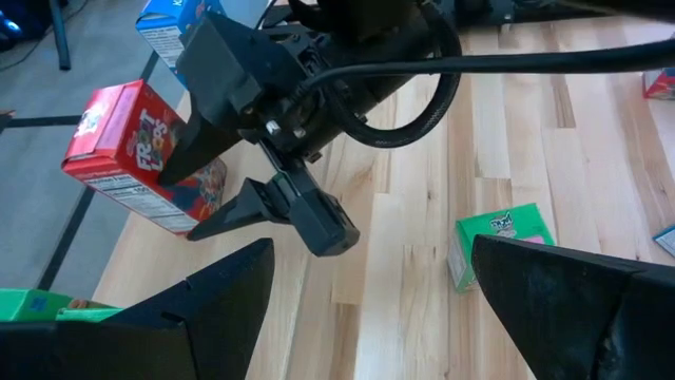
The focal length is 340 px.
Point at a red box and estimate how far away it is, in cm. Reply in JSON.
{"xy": [122, 143], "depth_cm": 22.3}
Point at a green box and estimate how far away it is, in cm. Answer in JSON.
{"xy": [29, 305], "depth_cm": 18.2}
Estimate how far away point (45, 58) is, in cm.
230.9
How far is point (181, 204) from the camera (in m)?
0.278
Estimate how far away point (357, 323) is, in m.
0.396
